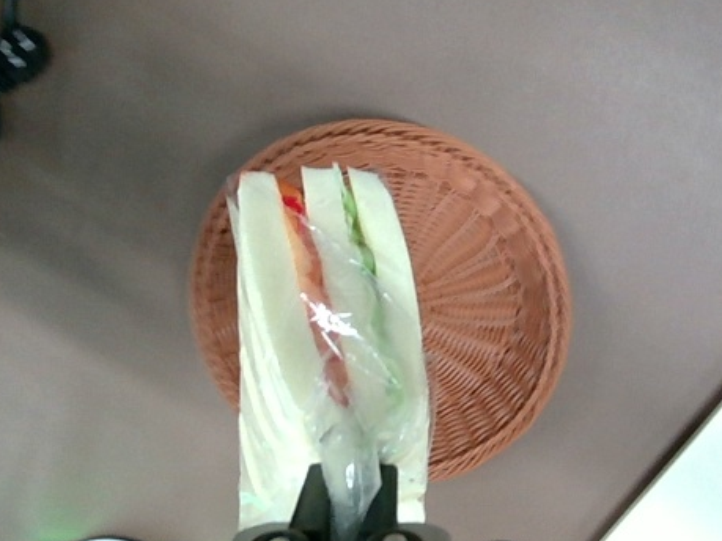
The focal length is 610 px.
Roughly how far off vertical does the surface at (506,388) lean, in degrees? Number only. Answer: 31
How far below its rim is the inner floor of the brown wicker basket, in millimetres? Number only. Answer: 43
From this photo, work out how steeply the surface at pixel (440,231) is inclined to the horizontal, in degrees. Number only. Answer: 1
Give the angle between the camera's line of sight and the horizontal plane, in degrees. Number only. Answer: 69
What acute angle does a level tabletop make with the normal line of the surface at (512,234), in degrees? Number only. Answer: 30
